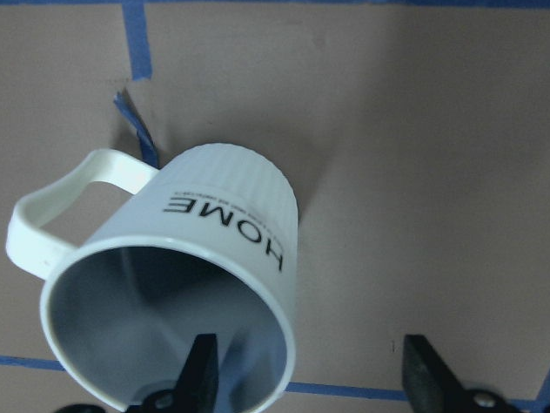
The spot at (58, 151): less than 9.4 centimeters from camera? No
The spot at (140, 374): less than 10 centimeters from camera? No
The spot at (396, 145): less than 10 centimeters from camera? No
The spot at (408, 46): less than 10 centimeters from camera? No
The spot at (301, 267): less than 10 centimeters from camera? No
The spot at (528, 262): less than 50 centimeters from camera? Yes
